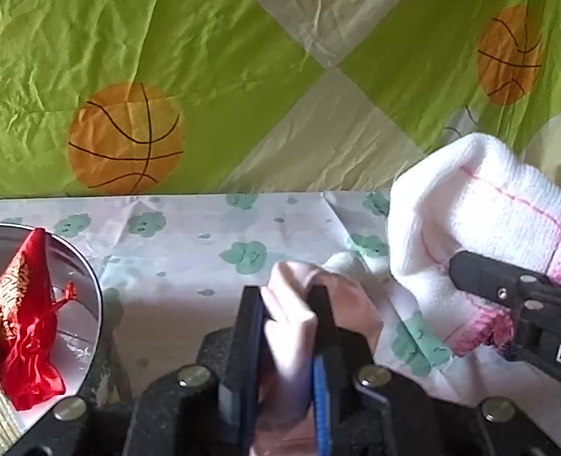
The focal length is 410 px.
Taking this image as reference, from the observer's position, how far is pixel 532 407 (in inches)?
7.69

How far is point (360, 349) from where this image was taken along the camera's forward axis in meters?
0.094

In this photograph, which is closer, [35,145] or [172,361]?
[172,361]

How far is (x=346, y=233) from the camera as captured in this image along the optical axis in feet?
1.380

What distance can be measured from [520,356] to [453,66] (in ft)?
1.625

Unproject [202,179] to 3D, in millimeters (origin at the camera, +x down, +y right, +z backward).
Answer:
(-60, -100, -502)

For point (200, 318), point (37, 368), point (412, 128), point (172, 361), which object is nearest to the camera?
point (37, 368)

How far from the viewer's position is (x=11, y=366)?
0.566 feet

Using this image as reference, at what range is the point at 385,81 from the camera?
48.8cm

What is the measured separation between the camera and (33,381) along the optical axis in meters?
0.171

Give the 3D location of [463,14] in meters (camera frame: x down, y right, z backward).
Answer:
(-0.289, 0.254, -0.456)

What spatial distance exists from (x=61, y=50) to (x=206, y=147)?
0.702 feet

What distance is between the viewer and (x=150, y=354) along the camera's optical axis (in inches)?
9.68

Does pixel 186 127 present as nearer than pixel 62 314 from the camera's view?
No

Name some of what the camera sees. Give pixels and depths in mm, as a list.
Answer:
- red pouch (27, 327): 191 mm
- pale pink cloth (289, 320): 98 mm

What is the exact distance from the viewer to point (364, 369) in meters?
0.083

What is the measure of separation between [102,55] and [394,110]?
37.7 centimetres

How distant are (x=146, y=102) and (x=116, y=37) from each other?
8.5cm
